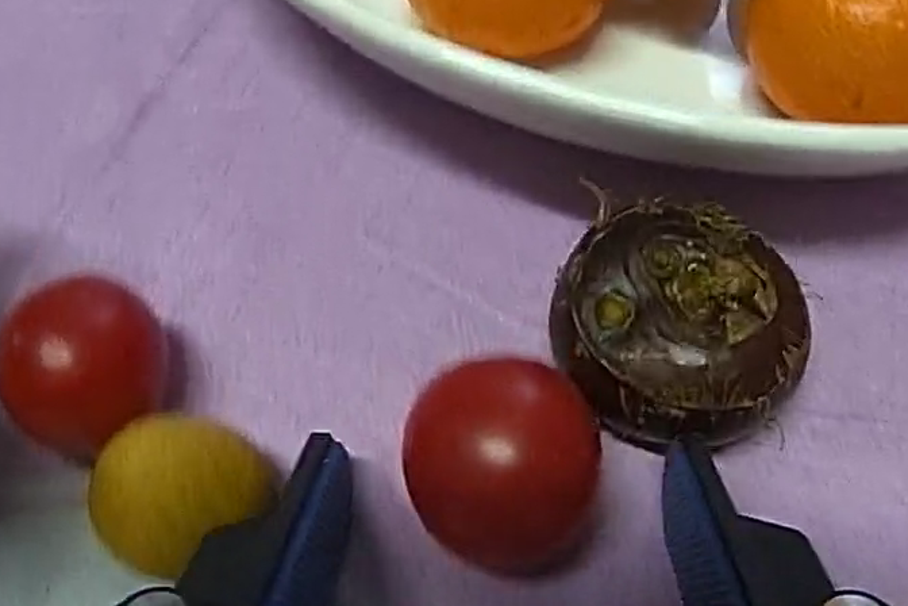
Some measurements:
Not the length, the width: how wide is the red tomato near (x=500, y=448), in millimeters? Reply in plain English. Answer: 27 millimetres wide.
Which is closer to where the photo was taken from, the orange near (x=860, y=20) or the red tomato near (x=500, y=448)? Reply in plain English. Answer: The red tomato, I think.
